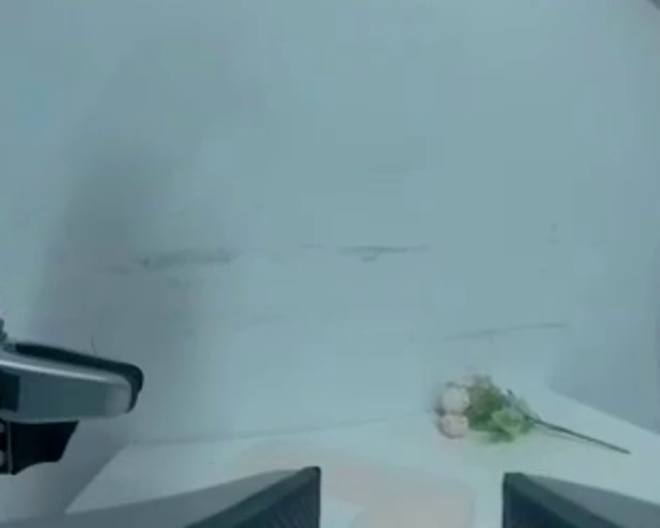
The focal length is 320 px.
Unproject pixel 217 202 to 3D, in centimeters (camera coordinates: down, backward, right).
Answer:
(-9.6, -50.3, -17.4)

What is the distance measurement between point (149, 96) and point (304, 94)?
10.13 inches

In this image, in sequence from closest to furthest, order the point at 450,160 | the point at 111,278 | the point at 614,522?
the point at 614,522, the point at 111,278, the point at 450,160

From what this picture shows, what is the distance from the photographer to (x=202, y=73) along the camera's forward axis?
1.689ft

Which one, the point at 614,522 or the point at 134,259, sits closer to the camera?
the point at 614,522

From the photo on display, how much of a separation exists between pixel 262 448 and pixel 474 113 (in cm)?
69.5

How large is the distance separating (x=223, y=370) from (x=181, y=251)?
0.19m

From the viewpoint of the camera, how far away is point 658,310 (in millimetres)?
579

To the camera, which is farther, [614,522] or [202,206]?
[202,206]

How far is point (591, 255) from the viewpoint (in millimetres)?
561

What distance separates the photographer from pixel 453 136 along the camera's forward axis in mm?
546

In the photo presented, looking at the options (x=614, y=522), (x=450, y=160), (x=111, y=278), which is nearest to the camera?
(x=614, y=522)

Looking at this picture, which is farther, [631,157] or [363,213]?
[631,157]

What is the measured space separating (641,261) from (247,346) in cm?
93.5

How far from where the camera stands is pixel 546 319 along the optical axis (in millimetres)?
539

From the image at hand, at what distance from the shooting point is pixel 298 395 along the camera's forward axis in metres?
0.49

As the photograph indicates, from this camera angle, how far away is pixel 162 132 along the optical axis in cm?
50.2

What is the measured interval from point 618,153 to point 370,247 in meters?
0.70

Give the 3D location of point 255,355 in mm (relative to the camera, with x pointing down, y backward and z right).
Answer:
(139, -491, -119)

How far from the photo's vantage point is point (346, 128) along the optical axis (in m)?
0.53

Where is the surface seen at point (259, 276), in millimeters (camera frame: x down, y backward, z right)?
(18, -500, -108)

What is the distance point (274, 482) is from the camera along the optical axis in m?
0.09

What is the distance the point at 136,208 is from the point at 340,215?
0.32m
